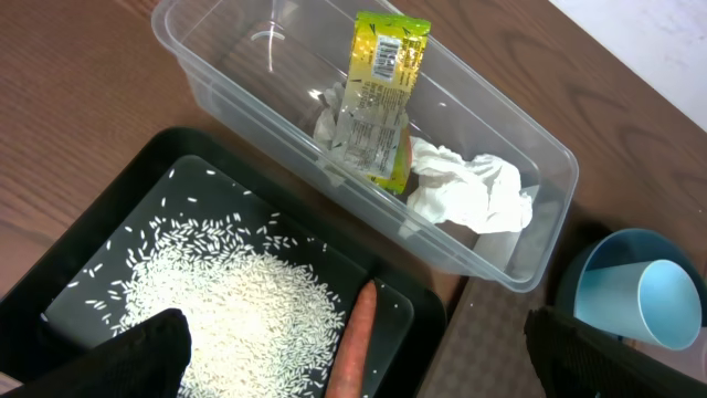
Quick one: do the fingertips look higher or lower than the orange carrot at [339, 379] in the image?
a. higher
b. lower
a. higher
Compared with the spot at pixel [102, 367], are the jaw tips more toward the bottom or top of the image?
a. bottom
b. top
b. top
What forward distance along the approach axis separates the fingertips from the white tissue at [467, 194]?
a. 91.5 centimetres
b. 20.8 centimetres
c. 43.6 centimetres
b. 20.8 centimetres
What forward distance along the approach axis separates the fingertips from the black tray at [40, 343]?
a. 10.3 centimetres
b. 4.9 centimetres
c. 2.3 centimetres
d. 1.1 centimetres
a. 10.3 centimetres
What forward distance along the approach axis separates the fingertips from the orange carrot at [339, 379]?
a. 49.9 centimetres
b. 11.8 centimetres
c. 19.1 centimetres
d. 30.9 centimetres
b. 11.8 centimetres
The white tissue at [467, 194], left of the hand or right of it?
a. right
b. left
a. right
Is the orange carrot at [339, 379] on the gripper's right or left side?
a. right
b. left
b. left
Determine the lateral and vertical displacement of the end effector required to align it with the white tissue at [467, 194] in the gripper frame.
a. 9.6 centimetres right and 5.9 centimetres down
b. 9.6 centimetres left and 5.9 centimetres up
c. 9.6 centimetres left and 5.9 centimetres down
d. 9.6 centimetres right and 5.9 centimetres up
a. 9.6 centimetres right and 5.9 centimetres down
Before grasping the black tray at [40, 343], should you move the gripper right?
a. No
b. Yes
a. No
